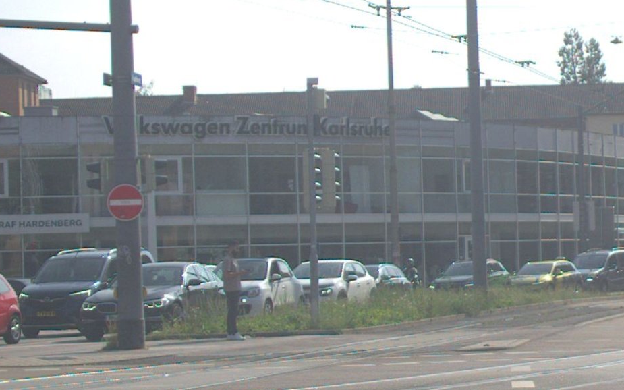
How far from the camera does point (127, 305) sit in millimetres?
44742

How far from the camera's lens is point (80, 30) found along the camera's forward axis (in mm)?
38875

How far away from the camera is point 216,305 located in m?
43.1

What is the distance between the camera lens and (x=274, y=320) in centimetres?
4455

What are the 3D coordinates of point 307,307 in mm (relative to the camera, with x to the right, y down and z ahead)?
(-86, 2253, 46731)

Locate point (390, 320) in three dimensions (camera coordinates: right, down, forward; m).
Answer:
(1.56, 2.47, 45.78)

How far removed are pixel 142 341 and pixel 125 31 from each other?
5.15 metres

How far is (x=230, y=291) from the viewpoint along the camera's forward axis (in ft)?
145

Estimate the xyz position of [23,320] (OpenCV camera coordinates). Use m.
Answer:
(-5.54, 2.39, 44.83)

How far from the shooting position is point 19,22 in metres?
39.3

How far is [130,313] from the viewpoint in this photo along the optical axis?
44317mm

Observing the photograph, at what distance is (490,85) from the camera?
59888 millimetres

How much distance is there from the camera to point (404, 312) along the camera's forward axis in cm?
4816
